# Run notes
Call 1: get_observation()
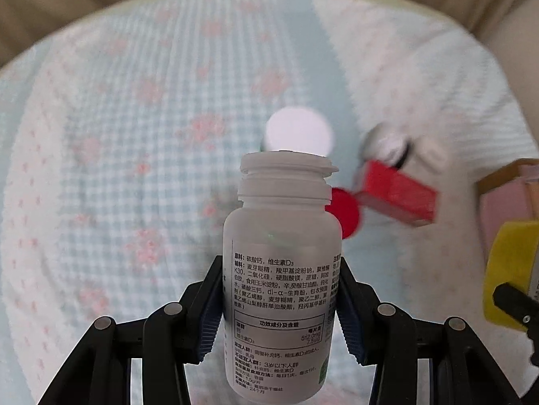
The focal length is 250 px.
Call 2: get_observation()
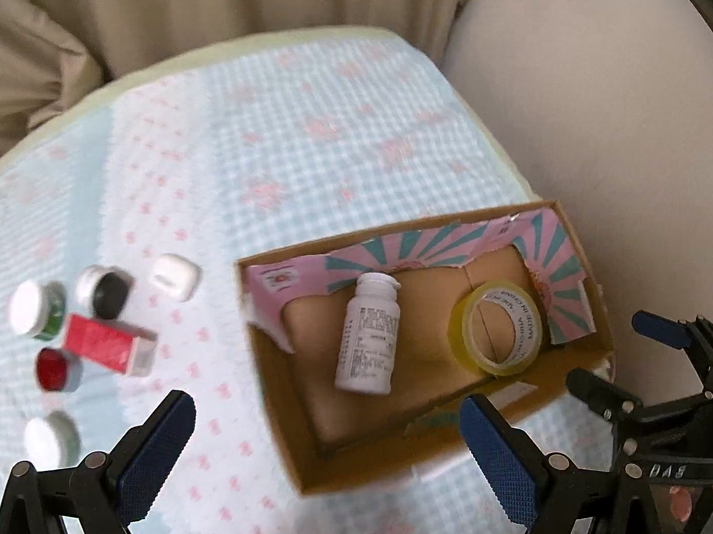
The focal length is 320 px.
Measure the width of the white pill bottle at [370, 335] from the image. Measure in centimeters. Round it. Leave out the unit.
5
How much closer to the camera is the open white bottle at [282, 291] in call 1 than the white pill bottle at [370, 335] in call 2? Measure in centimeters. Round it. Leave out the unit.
17
